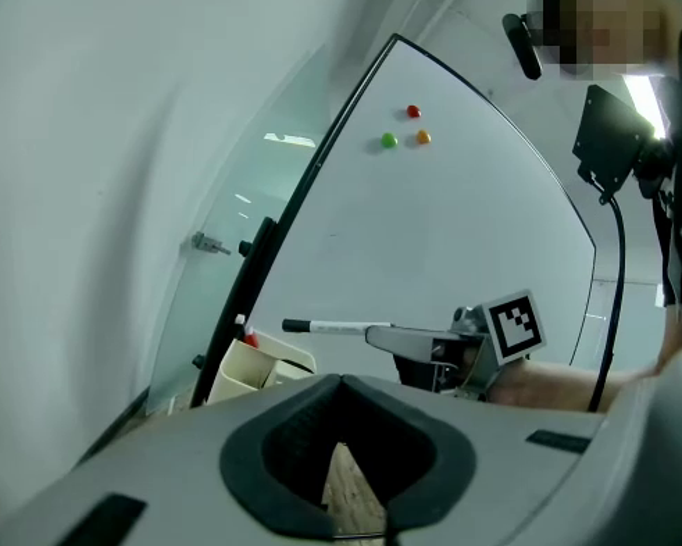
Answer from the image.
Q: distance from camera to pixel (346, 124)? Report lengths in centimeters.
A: Looks like 32.5 centimetres.
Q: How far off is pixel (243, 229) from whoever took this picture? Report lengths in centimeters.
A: About 106.3 centimetres from the camera.
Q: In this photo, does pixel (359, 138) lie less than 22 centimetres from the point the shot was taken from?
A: Nope
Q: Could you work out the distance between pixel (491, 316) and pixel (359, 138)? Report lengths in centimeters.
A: About 33.9 centimetres, straight-line.
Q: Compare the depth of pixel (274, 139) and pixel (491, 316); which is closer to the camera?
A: That would be pixel (491, 316).
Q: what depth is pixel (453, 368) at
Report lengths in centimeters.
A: Around 20.3 centimetres.
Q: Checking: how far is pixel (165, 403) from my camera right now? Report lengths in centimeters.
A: Estimated at 89.0 centimetres.
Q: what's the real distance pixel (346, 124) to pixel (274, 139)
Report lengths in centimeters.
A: 98.3 centimetres or so.
